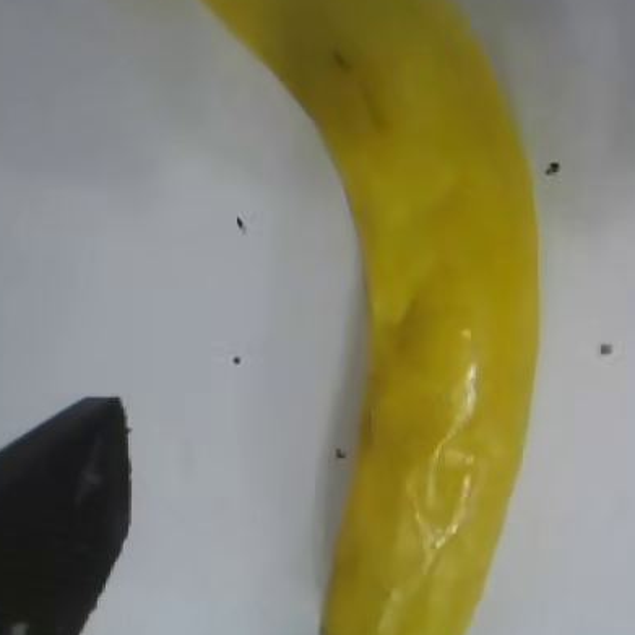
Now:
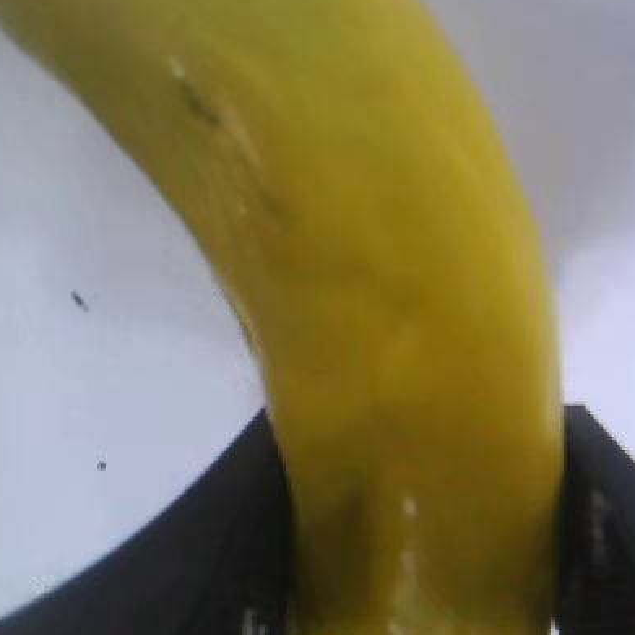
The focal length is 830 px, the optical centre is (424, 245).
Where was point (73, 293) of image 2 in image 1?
[237, 218]
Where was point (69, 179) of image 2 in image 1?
[244, 130]
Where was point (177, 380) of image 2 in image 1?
[303, 291]
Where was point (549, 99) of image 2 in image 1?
[599, 95]
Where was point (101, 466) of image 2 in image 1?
[235, 361]
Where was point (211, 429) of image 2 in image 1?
[324, 332]
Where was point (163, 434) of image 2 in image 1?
[286, 333]
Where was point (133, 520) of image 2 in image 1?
[256, 401]
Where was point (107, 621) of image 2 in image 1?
on the gripper
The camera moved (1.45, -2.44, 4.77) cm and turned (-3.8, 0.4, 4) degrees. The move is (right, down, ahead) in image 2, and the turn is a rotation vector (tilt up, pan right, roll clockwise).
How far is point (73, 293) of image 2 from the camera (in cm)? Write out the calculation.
In image 1: (237, 218)
Lens distortion: small
Without the rotation = (237, 218) rotated by (3.8, -0.4, -4) degrees = (227, 176)
Shift in x = 227 - 73 = 154 px
Pixels from centre = 227 - 424 = -197 px
Depth = (focal length * move right - pixels from centre * move ahead) / shift = (830 * 1.45 - (-197) * 4.77) / 154 = (1203.5 - (-939.69)) / 154 = 2143.19 / 154 = 13.9 cm
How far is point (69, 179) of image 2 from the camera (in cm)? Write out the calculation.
In image 1: (244, 130)
Lens distortion: small
Without the rotation = (244, 130) rotated by (3.8, -0.4, -4) degrees = (226, 86)
Shift in x = 226 - 69 = 157 px
Pixels from centre = 226 - 424 = -198 px
Depth = (focal length * move right - pixels from centre * move ahead) / shift = (830 * 1.45 - (-198) * 4.77) / 157 = (1203.5 - (-944.46)) / 157 = 2147.96 / 157 = 13.7 cm
